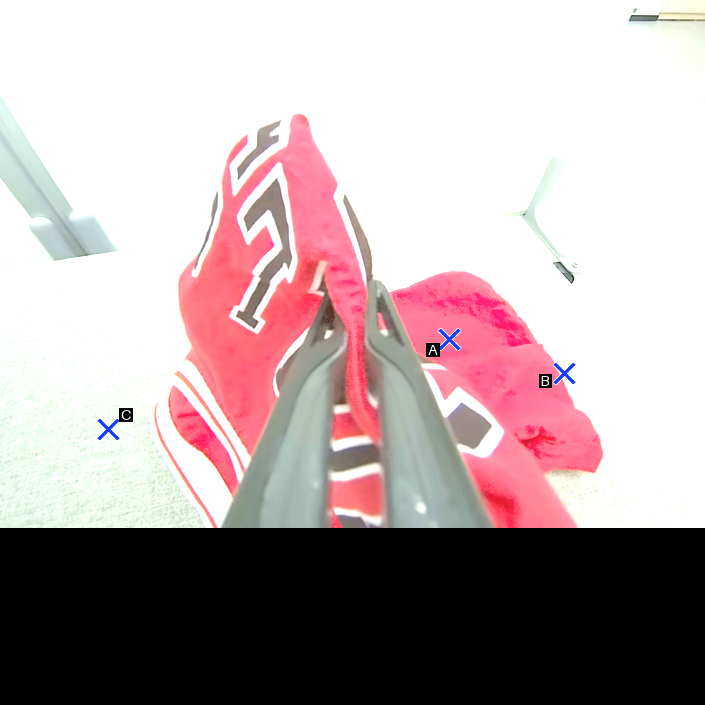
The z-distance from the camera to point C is 22.8 centimeters.
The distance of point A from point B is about 9.9 centimeters.
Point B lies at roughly 28.1 centimeters from the camera.
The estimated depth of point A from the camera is 26.6 centimeters.
